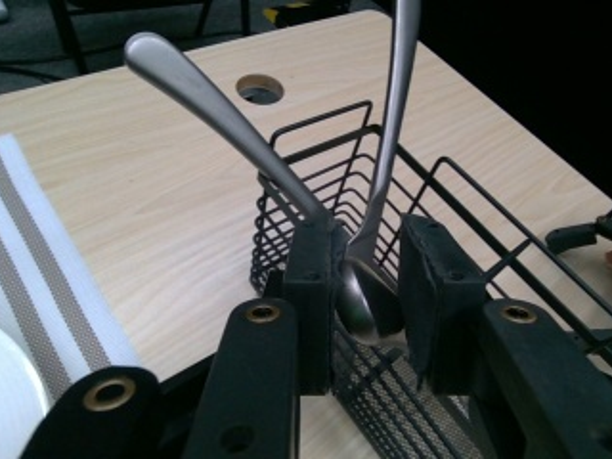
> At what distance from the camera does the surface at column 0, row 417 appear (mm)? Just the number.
217
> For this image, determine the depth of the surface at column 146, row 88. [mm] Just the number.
410
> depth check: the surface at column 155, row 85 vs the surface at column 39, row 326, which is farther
surface at column 39, row 326
